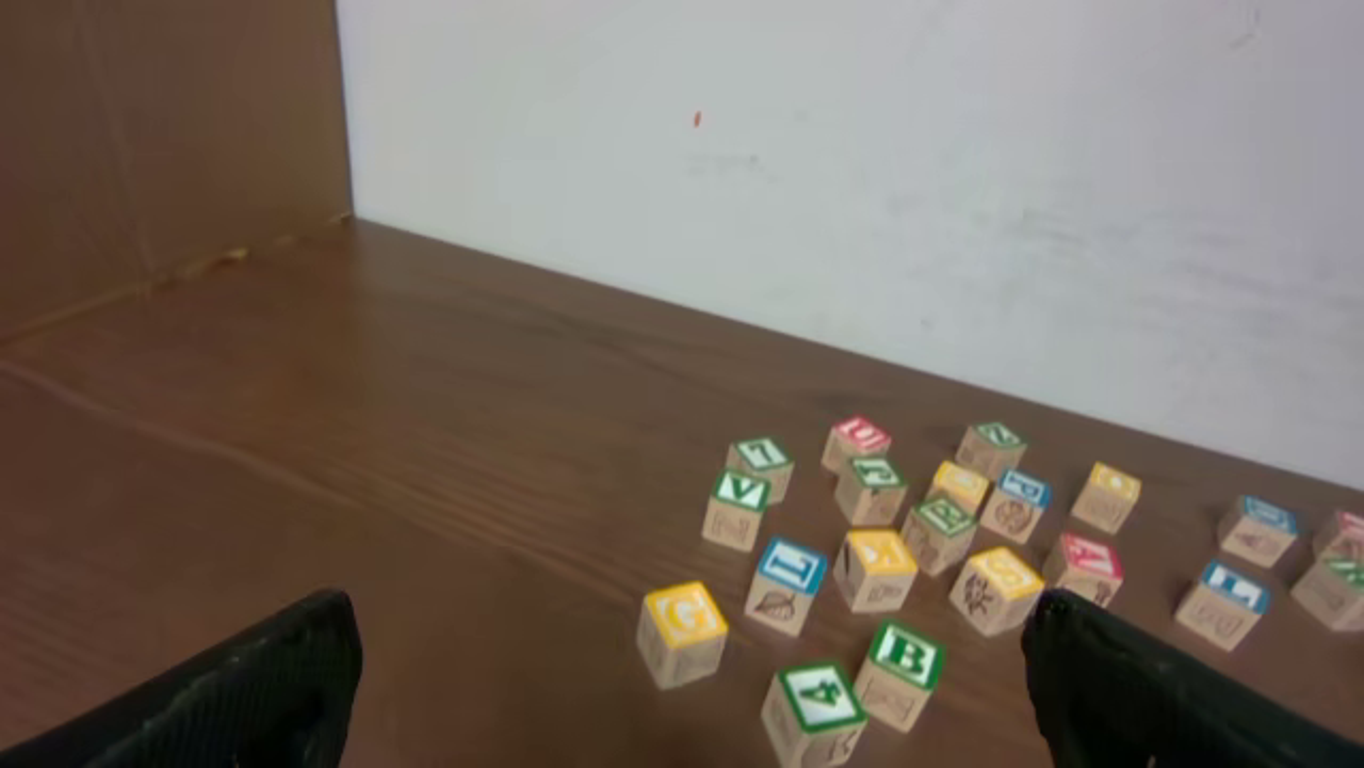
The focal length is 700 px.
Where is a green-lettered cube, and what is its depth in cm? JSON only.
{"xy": [813, 707], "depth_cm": 27.9}
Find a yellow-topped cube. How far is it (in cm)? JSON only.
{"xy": [685, 628], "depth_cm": 30.1}
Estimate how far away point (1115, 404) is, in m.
0.582
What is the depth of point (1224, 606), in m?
0.376
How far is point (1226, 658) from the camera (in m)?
0.377
